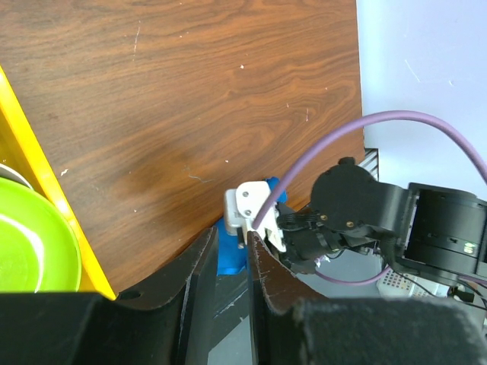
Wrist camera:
Q: With 5 centimeters more along my pointing direction, would I still be short of the blue cloth seen at x=232, y=258?
1) No
2) Yes
A: 2)
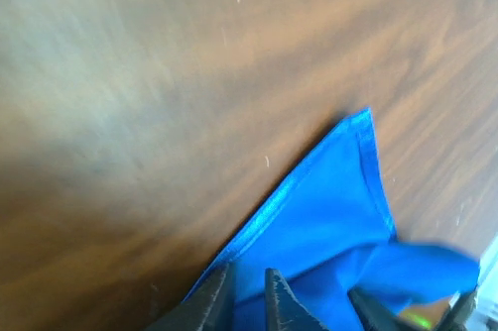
Q: With 10 centimeters more along my pointing direction, would I still be short of the blue cloth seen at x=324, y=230?
1) No
2) Yes
A: 1)
